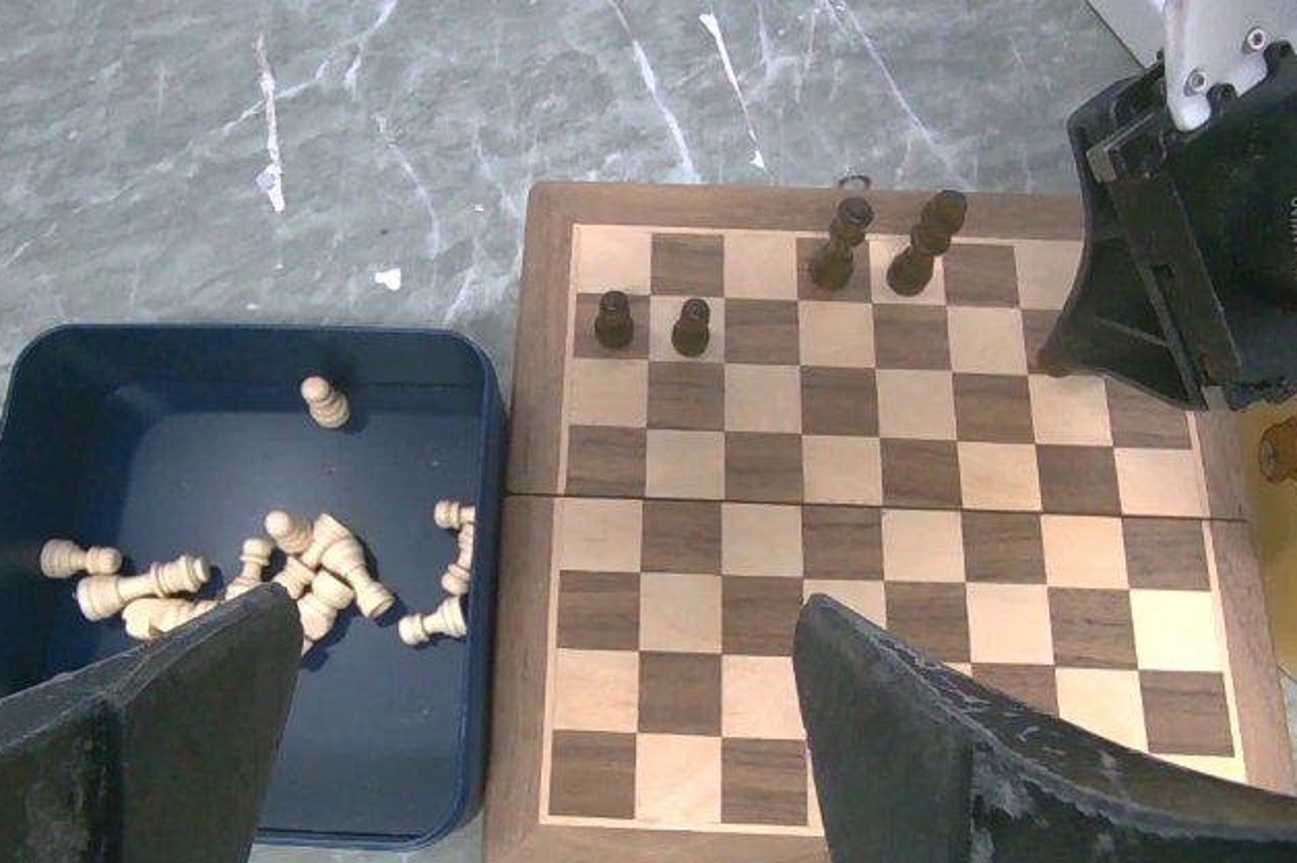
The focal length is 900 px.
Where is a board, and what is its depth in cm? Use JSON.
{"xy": [853, 459], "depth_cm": 35.0}
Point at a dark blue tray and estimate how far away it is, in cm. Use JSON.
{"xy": [166, 442], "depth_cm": 38.5}
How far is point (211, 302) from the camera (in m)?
0.405
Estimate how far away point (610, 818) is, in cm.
31.6
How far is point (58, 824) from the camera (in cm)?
8.1
